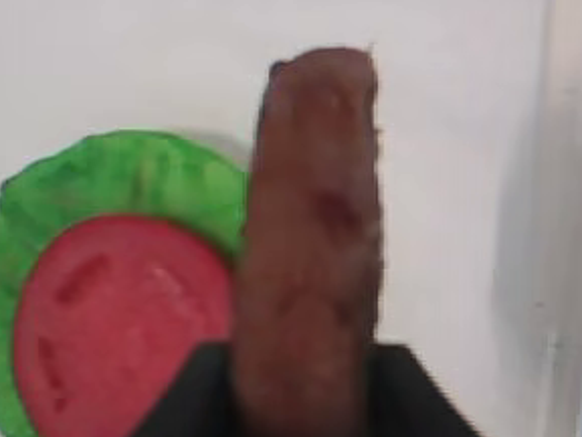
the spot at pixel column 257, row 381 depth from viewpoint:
10 cm
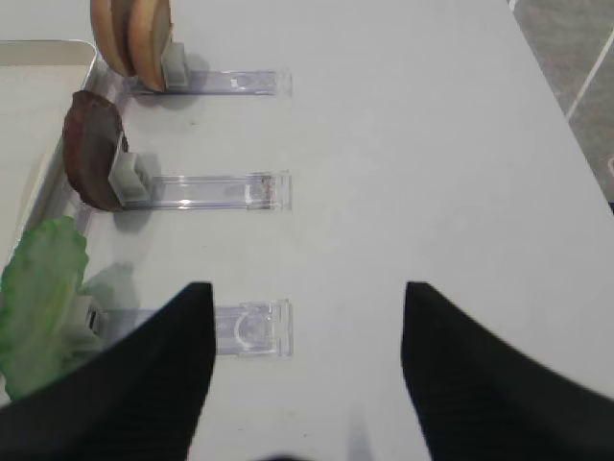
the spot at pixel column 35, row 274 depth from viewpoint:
26 cm
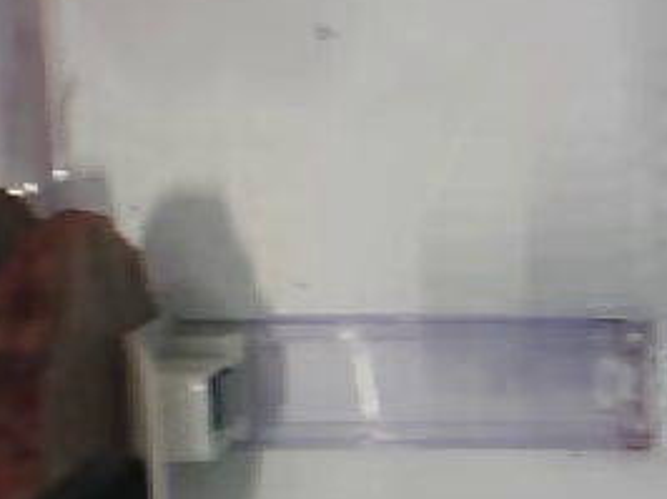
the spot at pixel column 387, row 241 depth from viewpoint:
31 cm
